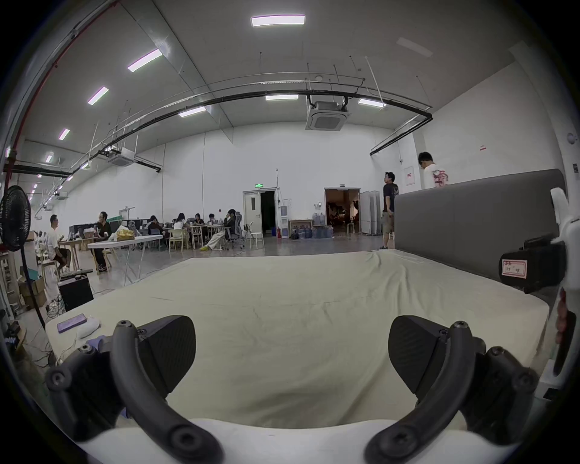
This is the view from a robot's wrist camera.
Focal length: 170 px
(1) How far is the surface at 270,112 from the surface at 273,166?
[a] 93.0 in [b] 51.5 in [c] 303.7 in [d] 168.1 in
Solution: [a]
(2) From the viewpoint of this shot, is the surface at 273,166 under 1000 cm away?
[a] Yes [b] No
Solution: [a]
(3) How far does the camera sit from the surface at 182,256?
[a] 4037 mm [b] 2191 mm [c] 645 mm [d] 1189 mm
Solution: [a]
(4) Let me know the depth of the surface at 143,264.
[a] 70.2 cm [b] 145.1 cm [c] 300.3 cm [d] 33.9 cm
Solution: [c]
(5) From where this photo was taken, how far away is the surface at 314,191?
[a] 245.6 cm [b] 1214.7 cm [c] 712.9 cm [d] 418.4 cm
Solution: [c]
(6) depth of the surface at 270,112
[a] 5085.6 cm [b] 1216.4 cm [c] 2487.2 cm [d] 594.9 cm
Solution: [d]
